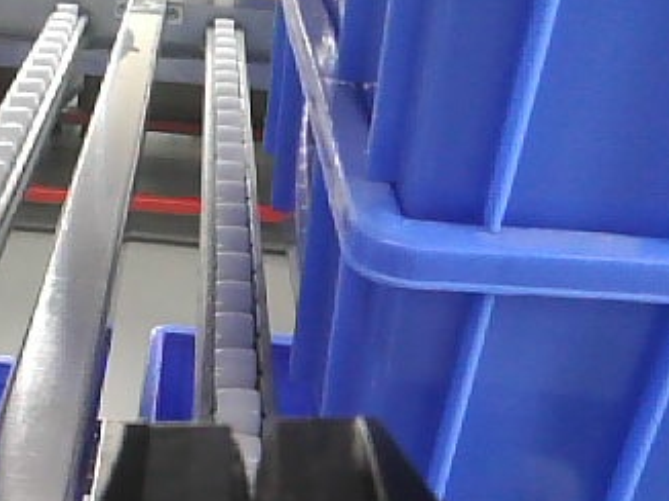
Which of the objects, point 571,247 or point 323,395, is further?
point 323,395

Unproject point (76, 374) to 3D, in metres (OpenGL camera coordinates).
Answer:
(-0.119, -0.058, -0.463)

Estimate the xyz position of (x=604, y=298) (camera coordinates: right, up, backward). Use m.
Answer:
(0.080, -0.014, -0.314)

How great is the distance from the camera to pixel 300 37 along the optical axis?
1.723 ft

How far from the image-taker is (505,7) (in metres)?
0.285

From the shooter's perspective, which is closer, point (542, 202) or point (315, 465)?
point (315, 465)

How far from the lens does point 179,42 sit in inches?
44.91

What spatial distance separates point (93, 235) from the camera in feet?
1.986

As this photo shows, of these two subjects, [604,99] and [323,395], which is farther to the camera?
[323,395]

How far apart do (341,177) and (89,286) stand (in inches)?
10.13

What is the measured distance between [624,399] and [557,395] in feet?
0.074

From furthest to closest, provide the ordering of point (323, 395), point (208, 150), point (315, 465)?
point (208, 150) > point (323, 395) > point (315, 465)

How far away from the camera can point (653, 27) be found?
11.42 inches

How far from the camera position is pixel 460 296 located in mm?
322

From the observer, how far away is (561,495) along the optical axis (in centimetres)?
37.0

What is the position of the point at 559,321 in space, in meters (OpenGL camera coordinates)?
(0.070, -0.022, -0.329)

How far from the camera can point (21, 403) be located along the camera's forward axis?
439 mm

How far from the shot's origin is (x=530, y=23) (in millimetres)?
282

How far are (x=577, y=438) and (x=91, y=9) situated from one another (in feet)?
3.017

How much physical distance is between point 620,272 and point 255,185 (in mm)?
476

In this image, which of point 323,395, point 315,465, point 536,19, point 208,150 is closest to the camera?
point 315,465

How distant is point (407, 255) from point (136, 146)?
0.486 metres
